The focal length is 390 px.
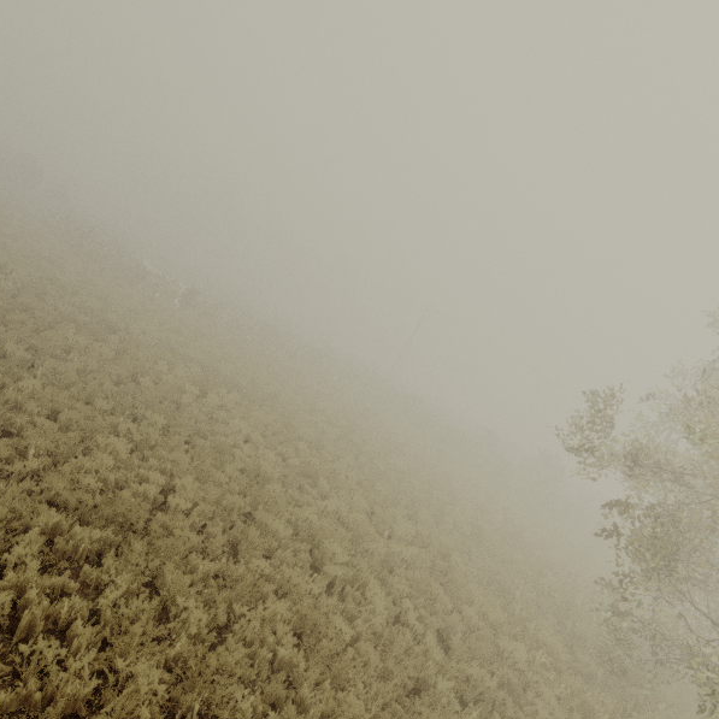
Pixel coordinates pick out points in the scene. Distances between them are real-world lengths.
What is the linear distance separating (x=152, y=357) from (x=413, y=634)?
1244 centimetres

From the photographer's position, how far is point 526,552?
14926 millimetres

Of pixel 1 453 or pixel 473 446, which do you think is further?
pixel 473 446

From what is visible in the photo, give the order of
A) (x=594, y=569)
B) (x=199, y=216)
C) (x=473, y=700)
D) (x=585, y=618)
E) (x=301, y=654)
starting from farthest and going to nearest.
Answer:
(x=199, y=216) → (x=594, y=569) → (x=585, y=618) → (x=473, y=700) → (x=301, y=654)

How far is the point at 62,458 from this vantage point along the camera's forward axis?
7080mm

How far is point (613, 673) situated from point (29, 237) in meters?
30.8

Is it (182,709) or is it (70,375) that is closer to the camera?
(182,709)

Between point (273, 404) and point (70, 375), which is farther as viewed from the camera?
point (273, 404)

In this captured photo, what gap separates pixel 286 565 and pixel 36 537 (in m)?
4.04

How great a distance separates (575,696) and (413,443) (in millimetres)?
15617

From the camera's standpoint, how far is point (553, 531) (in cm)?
2105

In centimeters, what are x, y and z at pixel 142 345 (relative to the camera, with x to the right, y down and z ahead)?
(-846, -54, 1488)

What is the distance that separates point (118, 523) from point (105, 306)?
545 inches

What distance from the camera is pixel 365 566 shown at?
8193 mm

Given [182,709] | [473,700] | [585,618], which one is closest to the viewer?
[182,709]

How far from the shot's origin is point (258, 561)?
6.93 meters

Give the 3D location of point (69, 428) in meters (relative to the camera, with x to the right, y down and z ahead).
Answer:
(-6.11, 1.45, 7.97)

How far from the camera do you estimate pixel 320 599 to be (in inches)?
251

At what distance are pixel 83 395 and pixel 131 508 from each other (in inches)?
169

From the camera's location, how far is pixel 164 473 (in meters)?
8.35

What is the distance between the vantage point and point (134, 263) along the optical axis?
2601 cm

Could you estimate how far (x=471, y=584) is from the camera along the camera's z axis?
10.4m
